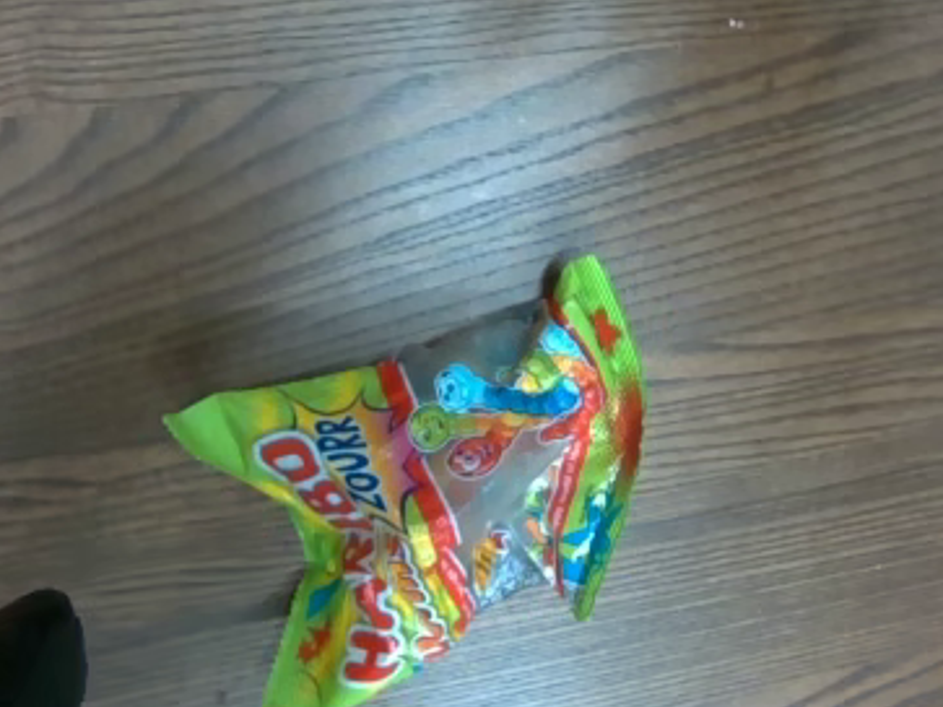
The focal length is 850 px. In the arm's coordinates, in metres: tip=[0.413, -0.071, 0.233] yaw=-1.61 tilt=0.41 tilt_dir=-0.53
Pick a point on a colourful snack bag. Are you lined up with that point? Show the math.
Colourful snack bag: at (445, 458)
Where the gripper would land: (395, 381)
Gap right in the picture: about 0.016 m
Gap up in the picture: about -0.025 m
Picture right, in the arm's axes = (cos(yaw), sin(yaw)) = (cos(-1.61), sin(-1.61)) = (-0.039, -0.999)
Picture up, in the arm's axes = (-sin(yaw), cos(yaw)) = (0.999, -0.039)
Move = gap right * picture right + gap up * picture up = 0.016 * (-0.039, -0.999) + (-0.025) * (0.999, -0.039) = (-0.026, -0.015) m
Goal = tip + move = (0.413, -0.071) + (-0.026, -0.015) = (0.387, -0.086) m
Length of the move = sqrt((-0.026)^2 + (-0.015)^2) = 0.030 m
Lined up (within 0.02 m)? 0.030 >= 0.02, so no
